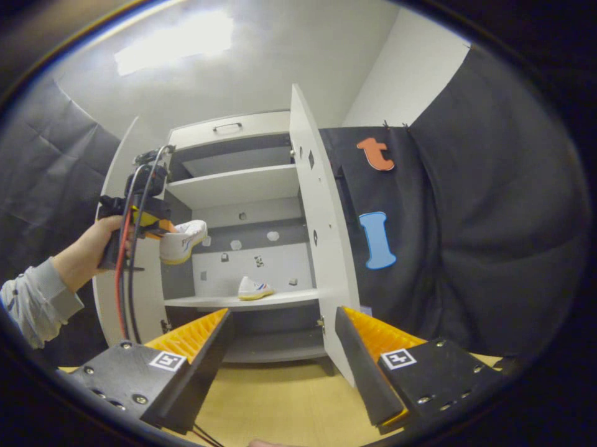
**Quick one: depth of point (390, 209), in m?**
0.97

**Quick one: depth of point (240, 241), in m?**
0.82

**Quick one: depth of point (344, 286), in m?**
0.28

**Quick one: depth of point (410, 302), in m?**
0.85

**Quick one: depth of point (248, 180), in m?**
0.70

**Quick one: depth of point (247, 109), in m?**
1.79

